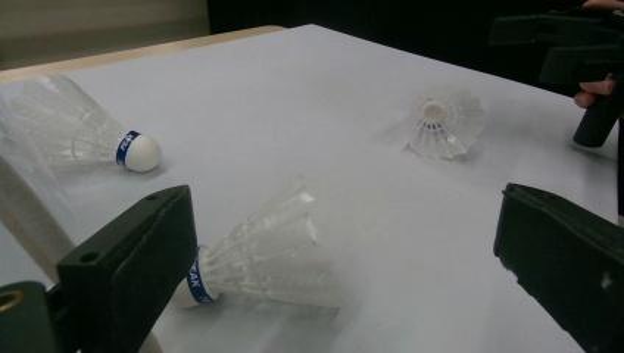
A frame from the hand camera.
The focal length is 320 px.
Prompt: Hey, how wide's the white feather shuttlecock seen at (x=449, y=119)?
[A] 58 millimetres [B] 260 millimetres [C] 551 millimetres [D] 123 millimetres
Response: [A]

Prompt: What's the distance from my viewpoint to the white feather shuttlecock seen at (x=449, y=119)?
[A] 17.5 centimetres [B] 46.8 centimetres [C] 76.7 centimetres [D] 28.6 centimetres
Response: [D]

